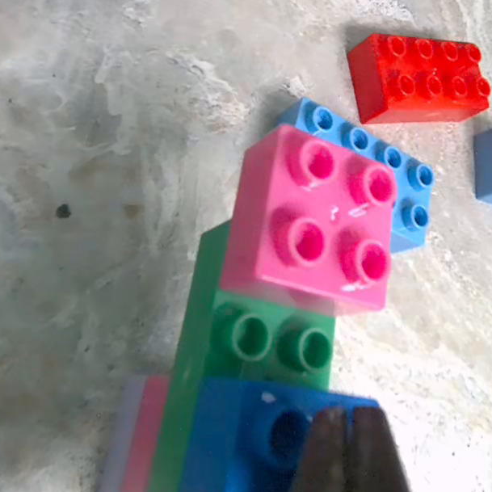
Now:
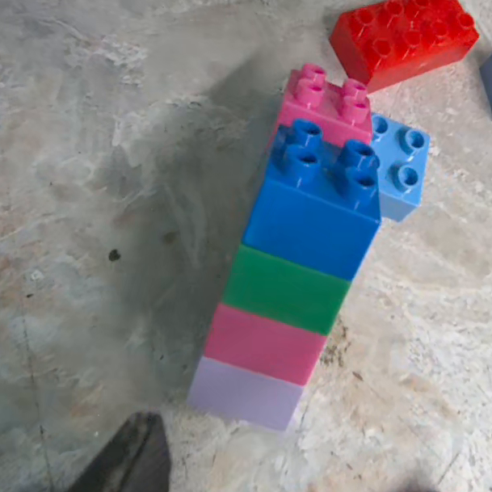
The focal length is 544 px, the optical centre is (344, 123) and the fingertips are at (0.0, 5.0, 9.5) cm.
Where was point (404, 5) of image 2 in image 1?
[434, 49]
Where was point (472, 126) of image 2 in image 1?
[455, 191]
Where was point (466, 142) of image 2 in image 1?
[446, 206]
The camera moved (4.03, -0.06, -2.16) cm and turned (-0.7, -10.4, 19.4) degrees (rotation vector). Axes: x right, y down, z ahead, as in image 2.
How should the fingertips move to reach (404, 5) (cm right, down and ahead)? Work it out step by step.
In image 1: (434, 49)
Lens distortion: small
With the camera's turn undone = (434, 49) rotated by (0.7, 10.4, -19.4) degrees = (505, -5)
Disparity in x = 505 - 404 = 101 px
Pixels from centre = 505 - 344 = 161 px
Depth = (focal length * move right - pixels from centre * move ahead) / disparity = (544 * 4.03 - 161 * (-2.16)) / 101 = (2192.32 - (-347.76)) / 101 = 2540.08 / 101 = 25.1 cm
Right of the camera: about 2.7 cm
Down from the camera: about -5.1 cm
From the fingertips = (right, down, depth) - fingertips = (2.7, -5.1, 25.1) - (0.0, 5.0, 9.5) = (2.7, -10.1, 15.6) cm
Would closing now pinch that exact spot? no
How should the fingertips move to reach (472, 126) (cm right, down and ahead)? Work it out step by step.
In image 1: (455, 191)
Lens distortion: small
With the camera's turn undone = (455, 191) rotated by (0.7, 10.4, -19.4) degrees = (578, 128)
Disparity in x = 578 - 472 = 106 px
Pixels from centre = 578 - 344 = 234 px
Depth = (focal length * move right - pixels from centre * move ahead) / disparity = (544 * 4.03 - 234 * (-2.16)) / 106 = (2192.32 - (-505.44)) / 106 = 2697.76 / 106 = 25.5 cm
Right of the camera = (x - centre x) * depth / focal length = (472 - 344) * 25.5 / 544 = 6.0 cm
Down from the camera = (y - centre y) * depth / focal length = (126 - 123) * 25.5 / 544 = 0.1 cm
From the fingertips = (right, down, depth) - fingertips = (6.0, 0.1, 25.5) - (0.0, 5.0, 9.5) = (6.0, -4.9, 16.0) cm
Would closing now pinch that exact spot? no
